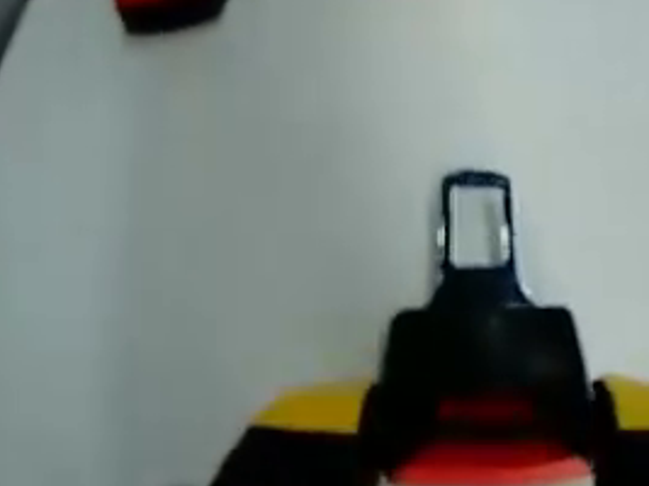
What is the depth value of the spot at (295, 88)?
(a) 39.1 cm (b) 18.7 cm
(b)
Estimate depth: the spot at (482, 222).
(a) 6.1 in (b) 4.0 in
(a)
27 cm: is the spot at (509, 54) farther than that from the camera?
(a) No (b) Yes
(a)
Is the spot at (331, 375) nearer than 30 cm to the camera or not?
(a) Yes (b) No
(a)
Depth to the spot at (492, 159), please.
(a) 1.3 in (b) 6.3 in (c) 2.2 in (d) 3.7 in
(b)
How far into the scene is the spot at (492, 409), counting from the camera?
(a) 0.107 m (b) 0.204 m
(a)
